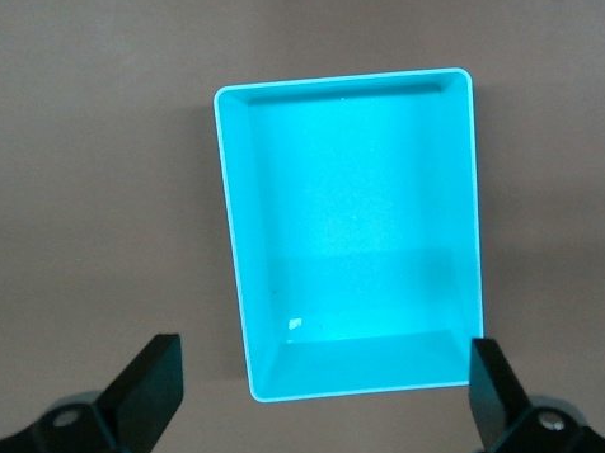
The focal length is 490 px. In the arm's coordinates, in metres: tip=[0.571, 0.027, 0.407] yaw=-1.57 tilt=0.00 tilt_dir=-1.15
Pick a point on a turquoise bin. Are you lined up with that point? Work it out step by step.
Turquoise bin: at (350, 170)
Where the gripper would land: (348, 181)
Gap right in the image ≈ 0.001 m
Gap up in the image ≈ 0.012 m
Image right, in the arm's axes = (cos(yaw), sin(yaw)) = (cos(-1.57), sin(-1.57)) = (0.001, -1.000)
Image up, in the arm's axes = (-sin(yaw), cos(yaw)) = (1.000, 0.001)
Move = gap right · image right + gap up · image up = 0.001 · (0.001, -1.000) + 0.012 · (1.000, 0.001) = (0.012, -0.001) m
New position = tip + move = (0.571, 0.027) + (0.012, -0.001) = (0.583, 0.026) m
Length of the move = √(0.012² + (-0.001)²) = 0.012 m
Lined up (within 0.02 m)? 0.012 < 0.02, so yes
